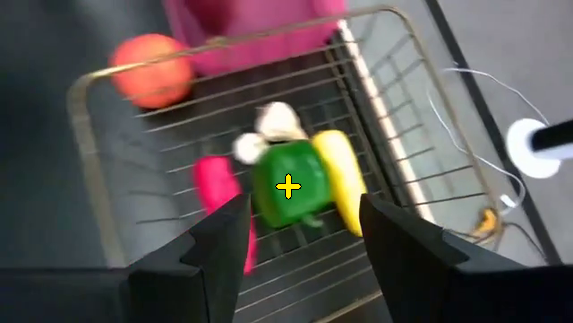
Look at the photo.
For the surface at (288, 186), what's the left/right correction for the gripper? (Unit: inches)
0.3 left
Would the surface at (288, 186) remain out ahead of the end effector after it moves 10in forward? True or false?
false
